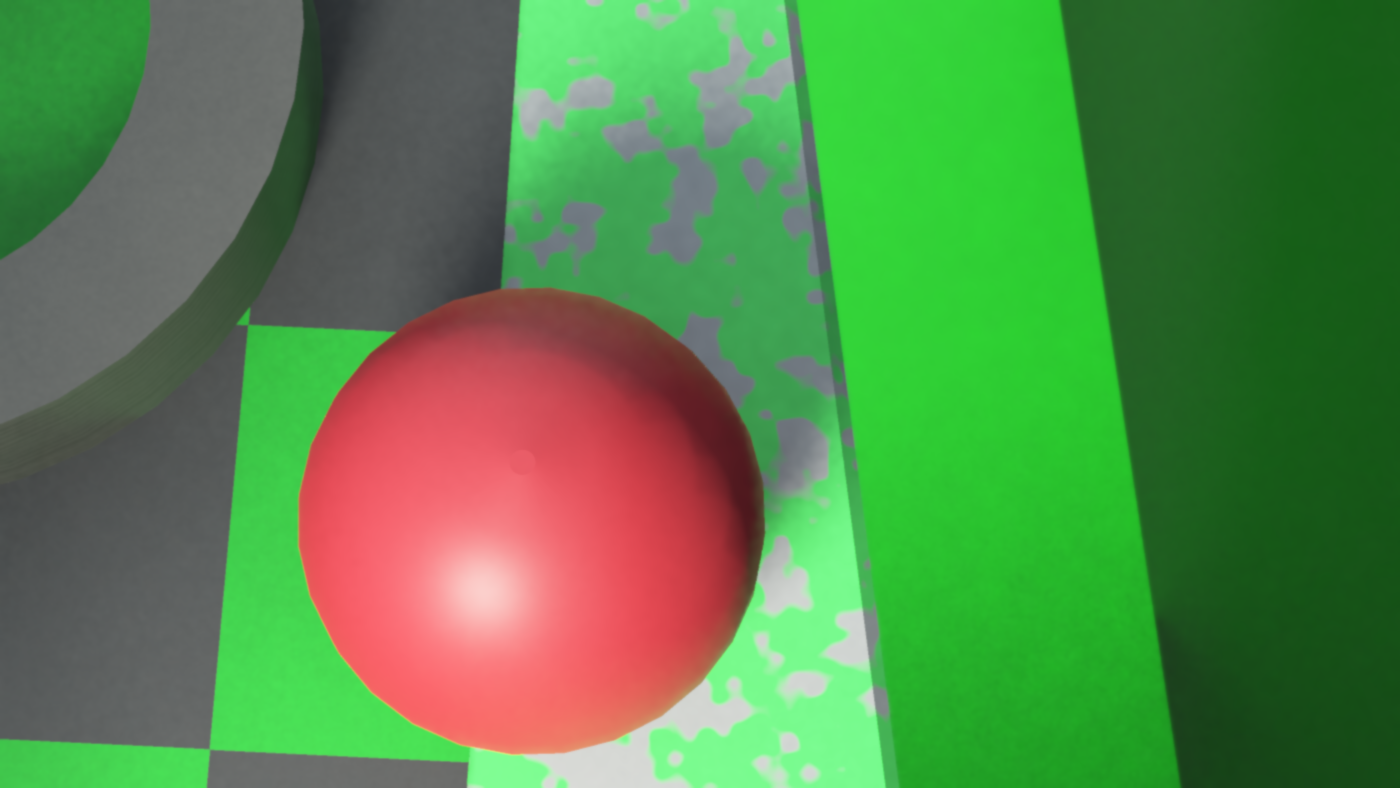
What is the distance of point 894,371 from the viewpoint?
1.181 m

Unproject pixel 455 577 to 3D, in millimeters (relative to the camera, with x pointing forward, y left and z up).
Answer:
(350, 28, -21)

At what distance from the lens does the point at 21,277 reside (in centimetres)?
38.9

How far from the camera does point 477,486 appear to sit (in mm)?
349

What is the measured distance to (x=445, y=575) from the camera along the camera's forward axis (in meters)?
0.350

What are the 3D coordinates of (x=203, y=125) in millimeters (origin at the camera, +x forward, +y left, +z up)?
(395, 63, 34)

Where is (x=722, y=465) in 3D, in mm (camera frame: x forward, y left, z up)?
(361, -3, -8)

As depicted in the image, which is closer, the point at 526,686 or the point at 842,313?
the point at 526,686

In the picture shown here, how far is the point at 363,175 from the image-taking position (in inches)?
16.48

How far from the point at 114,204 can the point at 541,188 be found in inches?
2.34

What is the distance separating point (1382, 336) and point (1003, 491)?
388 mm

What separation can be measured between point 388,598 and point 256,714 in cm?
5.2

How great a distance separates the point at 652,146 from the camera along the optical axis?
420mm

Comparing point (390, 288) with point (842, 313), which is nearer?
point (390, 288)

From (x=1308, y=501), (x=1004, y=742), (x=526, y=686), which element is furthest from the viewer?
(x=1004, y=742)

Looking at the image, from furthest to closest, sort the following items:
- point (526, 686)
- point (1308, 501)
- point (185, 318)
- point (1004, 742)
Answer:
1. point (1004, 742)
2. point (1308, 501)
3. point (185, 318)
4. point (526, 686)

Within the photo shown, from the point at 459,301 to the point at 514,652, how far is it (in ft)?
0.151

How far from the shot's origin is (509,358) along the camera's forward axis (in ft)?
1.168

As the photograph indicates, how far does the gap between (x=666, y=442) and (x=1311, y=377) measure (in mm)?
544

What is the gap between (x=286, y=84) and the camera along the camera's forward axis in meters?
0.396

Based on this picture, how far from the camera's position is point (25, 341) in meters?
0.387

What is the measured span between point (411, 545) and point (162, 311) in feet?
0.189

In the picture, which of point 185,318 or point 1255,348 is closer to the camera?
point 185,318
